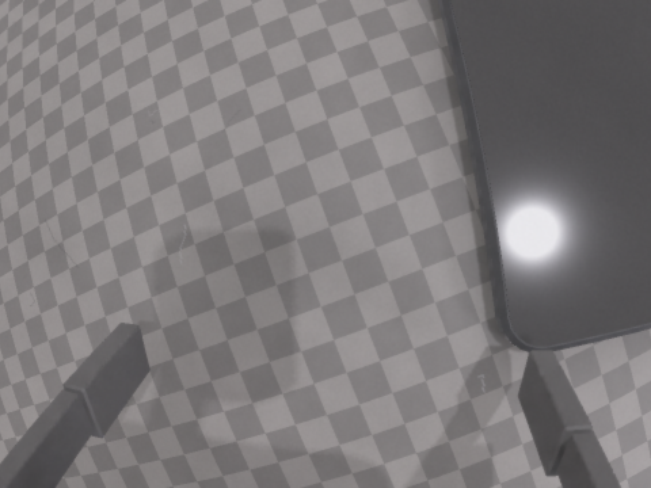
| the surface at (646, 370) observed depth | 0.105 metres |
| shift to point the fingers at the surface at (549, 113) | 0.053 metres right and 0.052 metres up |
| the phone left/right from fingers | 0.063 metres right |
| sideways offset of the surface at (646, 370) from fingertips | 0.085 metres right |
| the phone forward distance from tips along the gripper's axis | 0.025 metres |
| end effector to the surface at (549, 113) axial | 0.031 metres |
